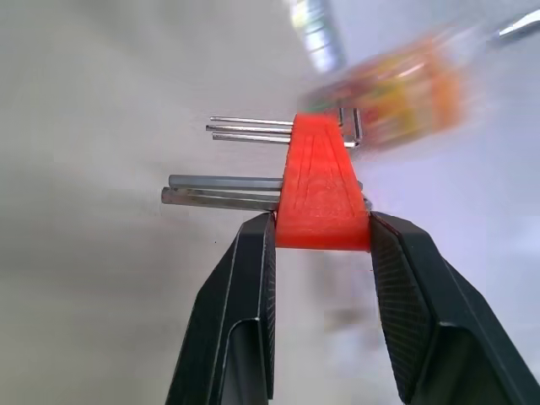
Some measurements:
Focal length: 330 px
[INFO] point-to-point distance the spot at pixel (431, 266)–the holder at (322, 198): 4.0 centimeters.
[INFO] distance the spot at pixel (386, 311) to the spot at pixel (433, 248): 1.9 centimeters.
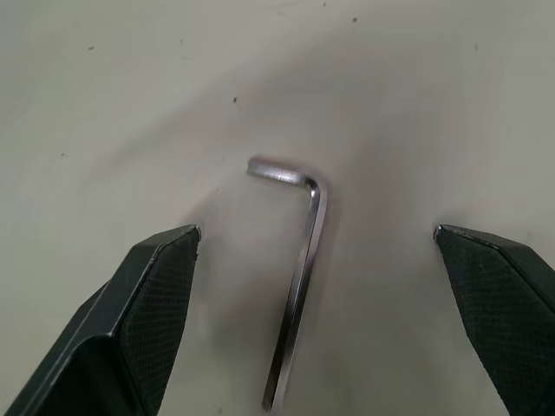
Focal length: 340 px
[INFO] point-to-point distance the loose hex key at (303, 261)–the spot at pixel (546, 288): 5.5 centimeters.
[INFO] distance the spot at pixel (299, 146) to the spot at pixel (302, 329): 5.4 centimeters.
